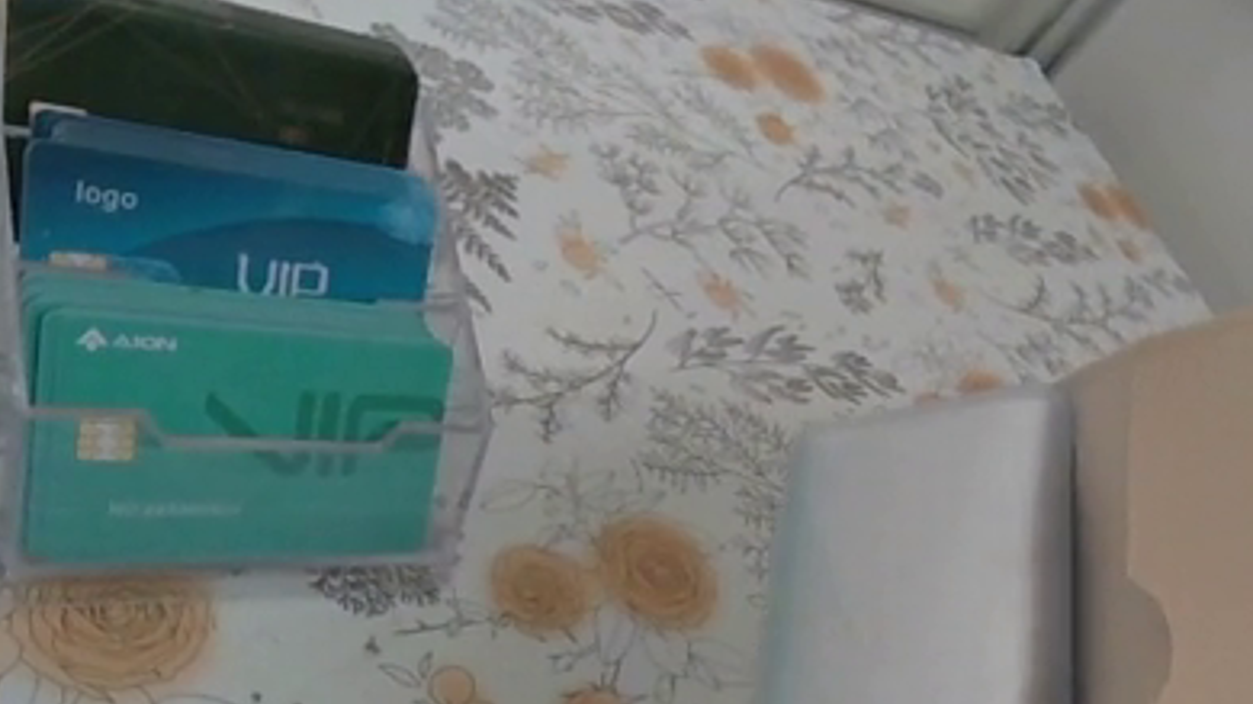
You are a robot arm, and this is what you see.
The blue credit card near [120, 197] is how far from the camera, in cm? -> About 26.9cm
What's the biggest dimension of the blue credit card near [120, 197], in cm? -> About 8.8cm
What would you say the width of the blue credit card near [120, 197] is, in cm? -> About 3.4cm
